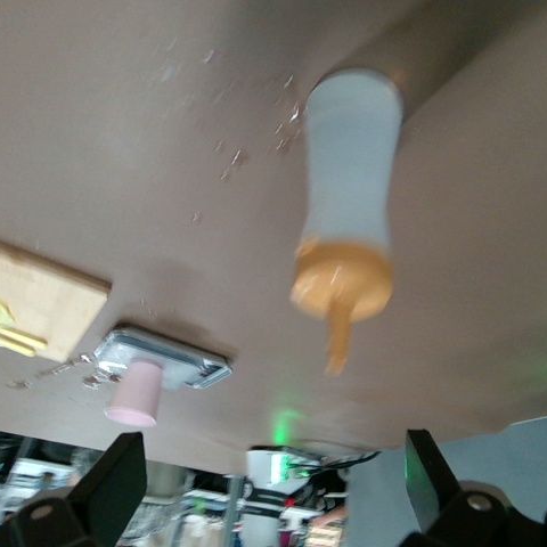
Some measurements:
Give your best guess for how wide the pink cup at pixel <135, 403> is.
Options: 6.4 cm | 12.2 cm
6.4 cm
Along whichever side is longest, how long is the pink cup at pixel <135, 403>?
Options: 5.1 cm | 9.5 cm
9.5 cm
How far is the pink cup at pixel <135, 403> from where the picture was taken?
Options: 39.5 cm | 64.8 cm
64.8 cm
